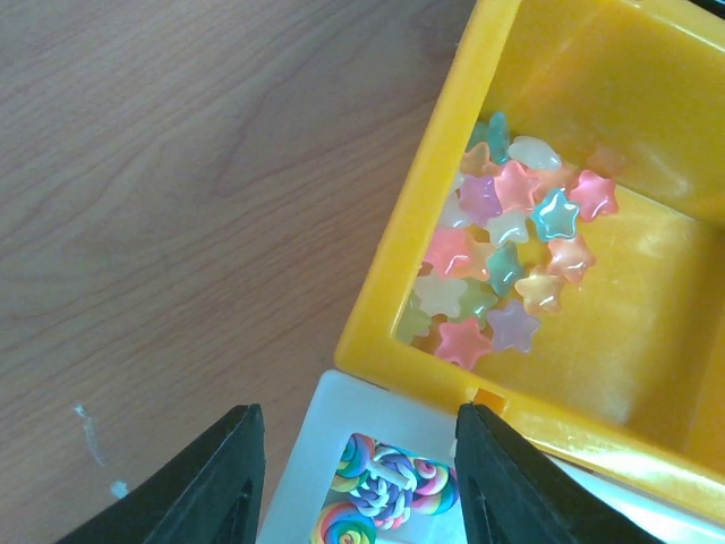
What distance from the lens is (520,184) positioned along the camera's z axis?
17.8cm

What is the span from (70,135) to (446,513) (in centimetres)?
20.5

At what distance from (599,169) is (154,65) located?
7.35 inches

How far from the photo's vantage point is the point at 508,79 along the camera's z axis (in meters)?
0.157

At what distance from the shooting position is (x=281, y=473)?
166 millimetres

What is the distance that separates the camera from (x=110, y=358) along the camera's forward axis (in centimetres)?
16.3

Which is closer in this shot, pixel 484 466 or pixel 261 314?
pixel 484 466

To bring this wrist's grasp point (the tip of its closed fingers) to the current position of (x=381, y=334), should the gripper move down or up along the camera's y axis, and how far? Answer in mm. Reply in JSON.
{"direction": "up", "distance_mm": 20}

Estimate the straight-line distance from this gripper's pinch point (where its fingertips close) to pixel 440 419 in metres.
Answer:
0.020

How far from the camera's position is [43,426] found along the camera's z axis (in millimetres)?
159

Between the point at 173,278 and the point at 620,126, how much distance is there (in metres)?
0.174

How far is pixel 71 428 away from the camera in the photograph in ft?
0.523

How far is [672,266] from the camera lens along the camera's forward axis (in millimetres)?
190

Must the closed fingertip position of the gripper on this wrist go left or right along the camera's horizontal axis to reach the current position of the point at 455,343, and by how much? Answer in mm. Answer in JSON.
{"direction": "right", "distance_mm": 37}

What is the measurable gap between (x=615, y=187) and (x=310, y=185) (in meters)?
0.131

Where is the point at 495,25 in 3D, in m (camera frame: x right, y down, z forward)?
(0.036, -0.065, 0.115)

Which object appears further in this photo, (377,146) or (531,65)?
(377,146)

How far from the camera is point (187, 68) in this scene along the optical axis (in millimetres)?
176

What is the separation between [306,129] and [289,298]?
0.068 meters

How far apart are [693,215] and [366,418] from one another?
18.0cm

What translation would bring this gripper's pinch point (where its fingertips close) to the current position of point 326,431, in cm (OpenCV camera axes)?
(-0.8, 0.3, 1.1)

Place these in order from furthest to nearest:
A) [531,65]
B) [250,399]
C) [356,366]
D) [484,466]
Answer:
[250,399] > [531,65] > [356,366] > [484,466]

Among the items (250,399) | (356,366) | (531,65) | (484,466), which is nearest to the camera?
(484,466)

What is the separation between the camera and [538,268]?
0.180 metres

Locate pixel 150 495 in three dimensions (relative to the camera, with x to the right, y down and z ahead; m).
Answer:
(-0.028, 0.029, 0.058)

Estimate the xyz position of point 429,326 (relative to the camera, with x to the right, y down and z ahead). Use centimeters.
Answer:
(2.7, 2.0, 17.0)

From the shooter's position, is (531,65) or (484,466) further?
(531,65)
